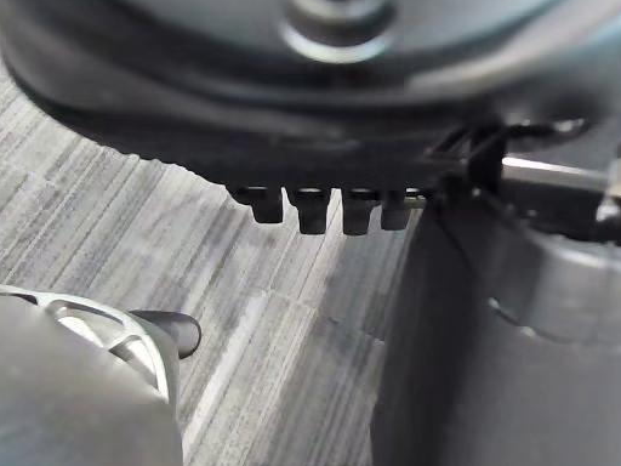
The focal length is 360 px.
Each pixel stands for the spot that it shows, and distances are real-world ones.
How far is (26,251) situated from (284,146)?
0.658 m

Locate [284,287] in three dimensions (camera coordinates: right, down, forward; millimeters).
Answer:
(-45, 95, 632)

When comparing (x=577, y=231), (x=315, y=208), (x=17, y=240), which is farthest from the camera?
(x=17, y=240)

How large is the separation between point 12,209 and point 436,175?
69.2 centimetres

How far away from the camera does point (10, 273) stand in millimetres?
559

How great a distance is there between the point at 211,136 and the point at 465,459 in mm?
61

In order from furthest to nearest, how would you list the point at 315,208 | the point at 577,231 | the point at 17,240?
the point at 17,240 > the point at 315,208 > the point at 577,231

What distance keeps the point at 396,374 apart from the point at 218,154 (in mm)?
50

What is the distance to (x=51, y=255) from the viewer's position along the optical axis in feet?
1.884

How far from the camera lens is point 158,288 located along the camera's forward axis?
59.1cm

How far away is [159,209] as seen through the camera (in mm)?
618

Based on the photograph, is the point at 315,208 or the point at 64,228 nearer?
the point at 315,208

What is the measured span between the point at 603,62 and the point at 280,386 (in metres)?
0.622

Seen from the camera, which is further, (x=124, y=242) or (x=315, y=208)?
(x=124, y=242)

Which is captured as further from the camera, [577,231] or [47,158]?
[47,158]

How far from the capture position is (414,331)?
0.195ft

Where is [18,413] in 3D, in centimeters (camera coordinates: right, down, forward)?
(-10.0, 6.2, 12.9)

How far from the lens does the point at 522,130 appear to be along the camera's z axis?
52 millimetres

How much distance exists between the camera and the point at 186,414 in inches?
21.89

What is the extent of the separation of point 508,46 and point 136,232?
0.636m

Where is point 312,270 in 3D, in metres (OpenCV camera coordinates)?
(0.003, 0.067, 0.651)

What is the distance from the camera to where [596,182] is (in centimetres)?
4.7

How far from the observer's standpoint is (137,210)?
2.005 ft
